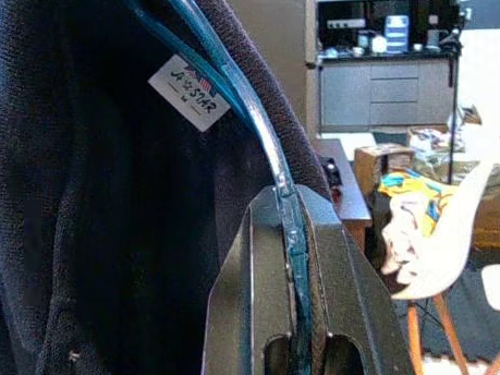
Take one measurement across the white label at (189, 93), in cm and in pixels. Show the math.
Real span ≈ 2.3 cm
Endpoints: (161, 67), (217, 119)
Span in the image = √((217 - 161)² + (119 - 67)²) = 76 px
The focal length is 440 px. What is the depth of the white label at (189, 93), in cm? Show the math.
Depth = focal length · real span / span in the image = 440 · 2.3 / 76 = 13.3 cm
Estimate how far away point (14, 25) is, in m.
0.113
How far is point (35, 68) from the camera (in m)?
0.122
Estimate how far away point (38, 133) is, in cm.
12.5
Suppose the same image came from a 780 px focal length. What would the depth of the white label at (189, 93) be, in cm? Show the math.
Depth = focal length · real span / span in the image = 780 · 2.3 / 76 = 23.6 cm
